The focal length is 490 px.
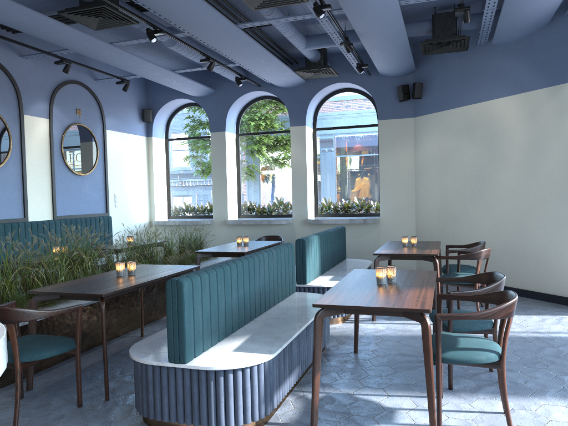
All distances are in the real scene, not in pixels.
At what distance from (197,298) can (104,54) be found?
488 cm

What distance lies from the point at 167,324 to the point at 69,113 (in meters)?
6.11

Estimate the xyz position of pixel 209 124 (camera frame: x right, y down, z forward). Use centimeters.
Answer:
(-143, -170, 948)

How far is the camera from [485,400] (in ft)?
10.9

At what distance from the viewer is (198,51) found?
6.83m

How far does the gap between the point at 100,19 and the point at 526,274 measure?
6.11 m

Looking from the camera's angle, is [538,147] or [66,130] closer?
[538,147]

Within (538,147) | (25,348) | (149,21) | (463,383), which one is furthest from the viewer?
(538,147)

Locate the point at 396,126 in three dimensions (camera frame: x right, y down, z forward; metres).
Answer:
(1.92, -1.48, 8.37)

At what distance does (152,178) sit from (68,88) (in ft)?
8.42

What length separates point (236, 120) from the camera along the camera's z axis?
9.79 metres

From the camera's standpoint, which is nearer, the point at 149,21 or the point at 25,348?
the point at 25,348

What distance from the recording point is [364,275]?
401cm

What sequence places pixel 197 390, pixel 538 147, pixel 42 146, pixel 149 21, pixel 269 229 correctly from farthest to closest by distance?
pixel 269 229 → pixel 42 146 → pixel 538 147 → pixel 149 21 → pixel 197 390

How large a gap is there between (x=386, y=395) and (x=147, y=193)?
24.6ft

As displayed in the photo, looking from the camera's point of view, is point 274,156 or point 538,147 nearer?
point 538,147

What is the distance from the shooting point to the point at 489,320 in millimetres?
3625

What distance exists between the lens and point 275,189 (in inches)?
379

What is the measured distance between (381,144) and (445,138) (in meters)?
1.16

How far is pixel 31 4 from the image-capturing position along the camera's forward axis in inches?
243

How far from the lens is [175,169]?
10.3 metres

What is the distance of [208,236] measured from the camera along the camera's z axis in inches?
377

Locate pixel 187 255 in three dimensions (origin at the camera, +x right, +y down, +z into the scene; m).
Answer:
(-1.35, 0.60, 6.86)
